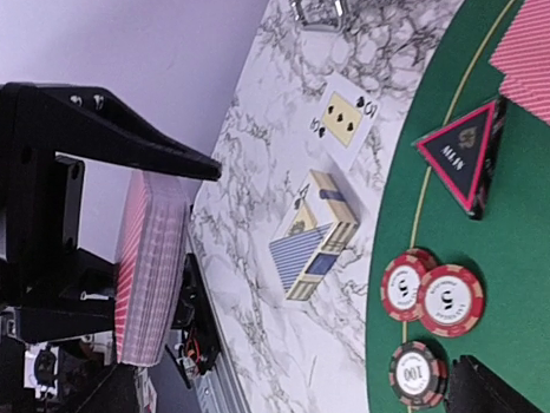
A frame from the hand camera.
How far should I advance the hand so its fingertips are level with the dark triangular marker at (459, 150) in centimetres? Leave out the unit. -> 13.8
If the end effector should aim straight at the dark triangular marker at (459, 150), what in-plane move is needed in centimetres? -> right: 9.5, up: 1.0
